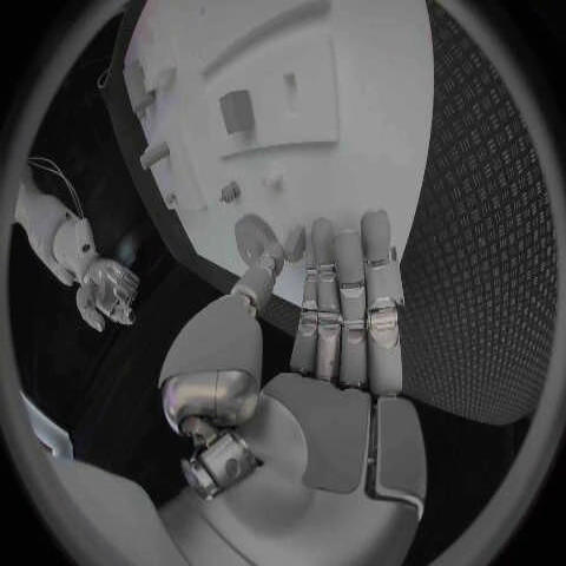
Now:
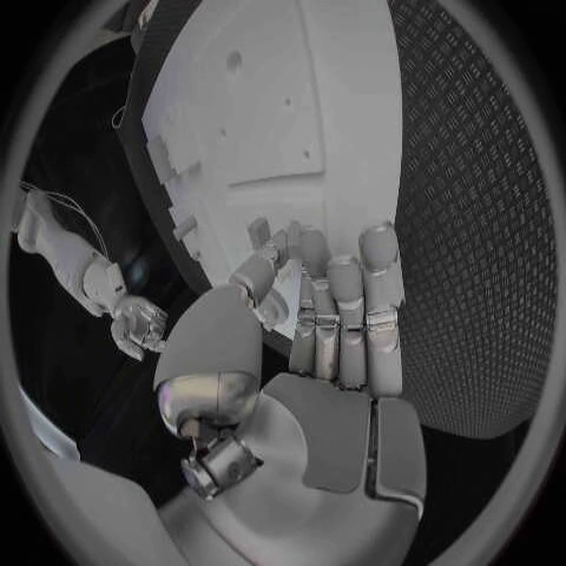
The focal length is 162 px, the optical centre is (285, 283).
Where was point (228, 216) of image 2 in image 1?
[203, 124]
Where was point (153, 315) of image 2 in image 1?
[120, 277]
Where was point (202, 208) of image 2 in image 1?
[175, 127]
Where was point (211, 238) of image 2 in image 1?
[185, 165]
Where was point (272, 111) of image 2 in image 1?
out of view
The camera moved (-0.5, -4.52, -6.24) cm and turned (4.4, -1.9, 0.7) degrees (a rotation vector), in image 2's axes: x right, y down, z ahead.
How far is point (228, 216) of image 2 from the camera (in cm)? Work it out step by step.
In image 1: (203, 124)
Lens distortion: too large to triangulate
Depth ≈ 18.7 cm
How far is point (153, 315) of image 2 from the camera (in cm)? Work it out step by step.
In image 1: (120, 277)
Lens distortion: too large to triangulate
Depth ≈ 26.3 cm
